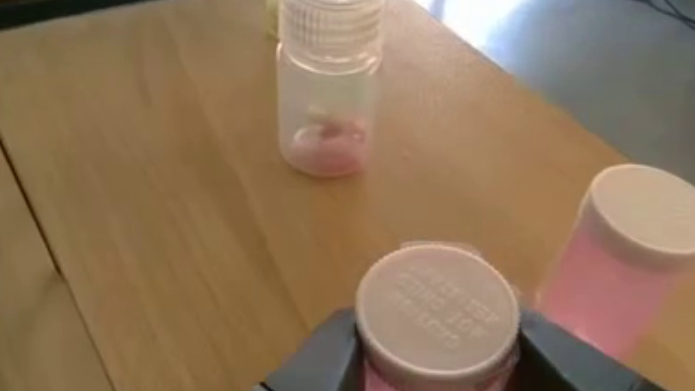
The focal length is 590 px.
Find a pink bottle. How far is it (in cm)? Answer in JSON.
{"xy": [648, 220], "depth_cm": 11.6}
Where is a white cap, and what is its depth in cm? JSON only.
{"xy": [436, 300], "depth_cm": 9.3}
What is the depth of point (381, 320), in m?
0.09
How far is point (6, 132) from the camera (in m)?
0.20
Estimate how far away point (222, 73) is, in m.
0.24
